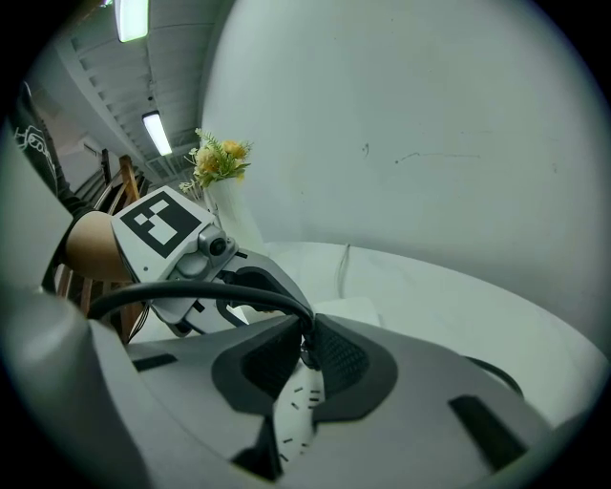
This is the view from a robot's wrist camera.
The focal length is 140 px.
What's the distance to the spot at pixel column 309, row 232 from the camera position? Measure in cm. 50.6 cm
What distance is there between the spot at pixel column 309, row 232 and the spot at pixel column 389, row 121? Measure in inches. 15.3 in
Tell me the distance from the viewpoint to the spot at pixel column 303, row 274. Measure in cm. 30.1 cm
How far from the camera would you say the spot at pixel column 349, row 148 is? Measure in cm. 26.5 cm
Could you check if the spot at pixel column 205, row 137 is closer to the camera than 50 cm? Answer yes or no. Yes
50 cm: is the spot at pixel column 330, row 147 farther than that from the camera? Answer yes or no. No
